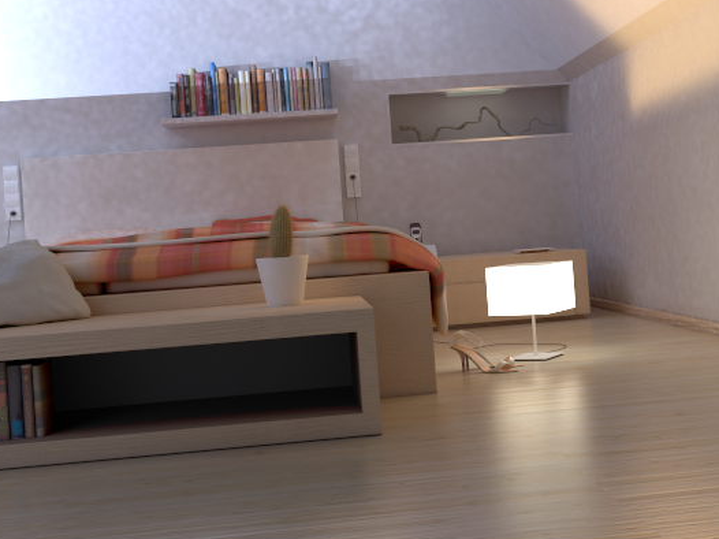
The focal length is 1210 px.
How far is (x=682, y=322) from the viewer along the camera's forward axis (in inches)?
193

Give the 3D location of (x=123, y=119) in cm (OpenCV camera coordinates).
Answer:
(-125, -80, 652)

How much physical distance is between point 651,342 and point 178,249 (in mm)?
1834

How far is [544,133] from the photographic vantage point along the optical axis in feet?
22.8

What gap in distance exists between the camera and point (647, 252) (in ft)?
17.7

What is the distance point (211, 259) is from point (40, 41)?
3329 mm

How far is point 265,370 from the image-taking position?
11.4 feet

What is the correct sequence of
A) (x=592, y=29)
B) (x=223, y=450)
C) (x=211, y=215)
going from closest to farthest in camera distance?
1. (x=223, y=450)
2. (x=592, y=29)
3. (x=211, y=215)

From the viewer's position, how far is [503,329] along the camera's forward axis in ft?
18.1

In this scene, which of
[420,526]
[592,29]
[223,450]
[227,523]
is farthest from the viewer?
[592,29]

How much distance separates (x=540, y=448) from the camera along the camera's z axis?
103 inches

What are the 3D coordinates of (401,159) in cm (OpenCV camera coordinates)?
(23, -60, 661)

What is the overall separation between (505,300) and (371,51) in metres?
2.75

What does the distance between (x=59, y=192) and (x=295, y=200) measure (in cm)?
122

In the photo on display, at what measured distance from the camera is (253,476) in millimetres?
2566

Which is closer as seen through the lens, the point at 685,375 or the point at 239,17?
the point at 685,375

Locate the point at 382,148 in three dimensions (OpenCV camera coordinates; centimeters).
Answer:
(12, -66, 660)

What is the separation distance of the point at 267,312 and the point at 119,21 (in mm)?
3863

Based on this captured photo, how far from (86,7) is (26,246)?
3268 mm

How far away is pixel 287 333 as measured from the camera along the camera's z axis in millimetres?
2925

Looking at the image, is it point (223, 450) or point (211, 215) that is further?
point (211, 215)

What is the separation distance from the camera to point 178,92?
250 inches

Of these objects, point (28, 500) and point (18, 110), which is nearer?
point (28, 500)
